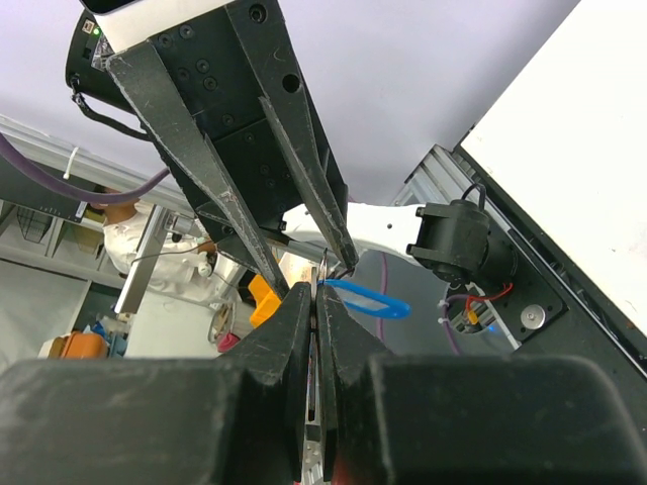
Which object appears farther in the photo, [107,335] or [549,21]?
[107,335]

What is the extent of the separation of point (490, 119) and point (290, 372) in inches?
26.08

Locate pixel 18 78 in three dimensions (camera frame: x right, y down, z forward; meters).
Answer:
(-0.411, -0.221, 0.535)

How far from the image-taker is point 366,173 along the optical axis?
2.431 ft

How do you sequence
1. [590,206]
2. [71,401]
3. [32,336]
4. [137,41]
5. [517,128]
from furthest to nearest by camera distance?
[32,336], [517,128], [590,206], [137,41], [71,401]

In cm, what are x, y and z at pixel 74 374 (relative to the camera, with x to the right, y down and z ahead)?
(-2.0, 1.1, 3.2)

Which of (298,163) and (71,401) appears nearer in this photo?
(71,401)

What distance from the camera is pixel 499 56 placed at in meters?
0.64

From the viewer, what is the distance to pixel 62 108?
0.57 m

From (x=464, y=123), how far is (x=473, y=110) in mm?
26

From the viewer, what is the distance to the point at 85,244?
2.59 metres

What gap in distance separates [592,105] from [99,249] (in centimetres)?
281.5

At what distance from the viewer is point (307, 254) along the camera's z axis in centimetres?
79.6

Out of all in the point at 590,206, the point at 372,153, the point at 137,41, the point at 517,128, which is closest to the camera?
the point at 137,41

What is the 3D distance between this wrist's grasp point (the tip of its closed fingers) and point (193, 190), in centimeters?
8.6

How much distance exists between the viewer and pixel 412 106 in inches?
26.50

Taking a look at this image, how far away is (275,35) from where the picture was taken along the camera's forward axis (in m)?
0.17

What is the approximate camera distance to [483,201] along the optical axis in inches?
19.46

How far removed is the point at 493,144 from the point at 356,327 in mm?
598

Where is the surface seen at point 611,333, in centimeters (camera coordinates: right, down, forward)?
(29.2, 9.4, 39.6)

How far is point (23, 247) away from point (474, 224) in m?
2.82

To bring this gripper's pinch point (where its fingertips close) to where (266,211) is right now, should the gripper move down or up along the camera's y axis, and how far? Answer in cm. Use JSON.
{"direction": "up", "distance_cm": 3.5}

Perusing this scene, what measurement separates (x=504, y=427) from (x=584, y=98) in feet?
1.99

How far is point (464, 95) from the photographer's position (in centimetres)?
67.5

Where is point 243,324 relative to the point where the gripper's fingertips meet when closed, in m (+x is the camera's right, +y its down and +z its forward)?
(-0.502, 0.522, 2.419)

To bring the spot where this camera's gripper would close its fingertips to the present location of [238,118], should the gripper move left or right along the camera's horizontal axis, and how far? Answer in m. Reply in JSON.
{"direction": "left", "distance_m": 0.036}

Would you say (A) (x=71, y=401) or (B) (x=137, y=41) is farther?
(B) (x=137, y=41)
